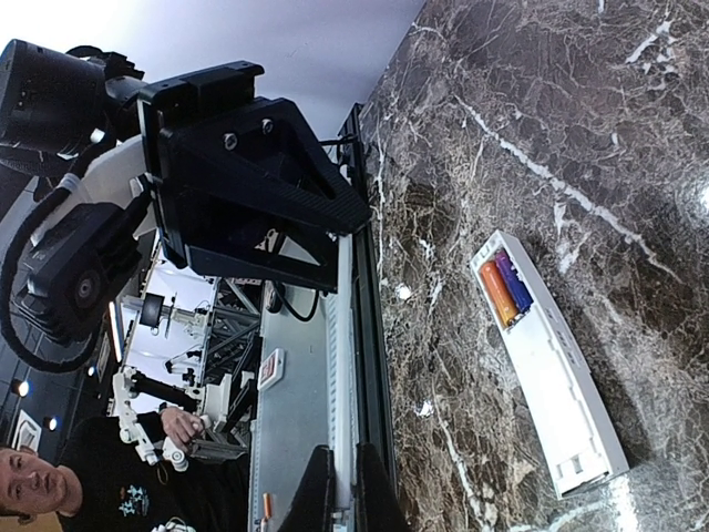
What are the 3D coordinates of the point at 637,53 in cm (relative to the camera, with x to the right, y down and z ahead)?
(16.8, -12.2, 14.8)

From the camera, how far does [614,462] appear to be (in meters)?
0.110

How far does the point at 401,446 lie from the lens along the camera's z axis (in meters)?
0.278

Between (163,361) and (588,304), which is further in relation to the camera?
(163,361)

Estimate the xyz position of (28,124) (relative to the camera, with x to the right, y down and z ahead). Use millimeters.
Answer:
(-153, -69, 131)

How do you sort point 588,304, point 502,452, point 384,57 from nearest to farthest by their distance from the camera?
point 588,304, point 502,452, point 384,57

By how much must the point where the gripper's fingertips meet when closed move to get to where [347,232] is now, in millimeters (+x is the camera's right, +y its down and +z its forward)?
(1, -65, 46)

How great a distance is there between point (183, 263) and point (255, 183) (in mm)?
81

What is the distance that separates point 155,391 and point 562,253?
39.37 inches

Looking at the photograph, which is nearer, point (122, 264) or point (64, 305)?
point (64, 305)

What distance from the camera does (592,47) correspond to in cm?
18.1

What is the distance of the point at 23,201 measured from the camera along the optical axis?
112.32 inches

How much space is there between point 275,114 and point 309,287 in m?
0.079

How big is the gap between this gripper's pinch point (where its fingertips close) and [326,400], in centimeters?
35.2

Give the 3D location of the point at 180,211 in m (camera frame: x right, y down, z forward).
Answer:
(-0.073, -0.025, 0.157)

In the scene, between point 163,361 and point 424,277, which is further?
point 163,361

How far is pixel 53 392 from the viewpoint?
11.094 feet

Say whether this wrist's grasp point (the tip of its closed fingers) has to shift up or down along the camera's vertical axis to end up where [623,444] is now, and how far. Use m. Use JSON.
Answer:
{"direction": "down", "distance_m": 0.026}

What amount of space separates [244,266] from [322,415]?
0.315m

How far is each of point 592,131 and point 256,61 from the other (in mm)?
576

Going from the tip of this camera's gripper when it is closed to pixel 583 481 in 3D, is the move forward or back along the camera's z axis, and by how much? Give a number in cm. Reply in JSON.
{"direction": "forward", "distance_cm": 2.2}

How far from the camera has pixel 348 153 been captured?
587mm

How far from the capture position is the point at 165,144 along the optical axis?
134 millimetres

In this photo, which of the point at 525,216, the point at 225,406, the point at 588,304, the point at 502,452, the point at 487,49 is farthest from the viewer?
the point at 225,406

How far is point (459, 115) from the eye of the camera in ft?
1.057

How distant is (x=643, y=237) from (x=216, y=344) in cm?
352.7

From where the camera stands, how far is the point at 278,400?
2.004ft
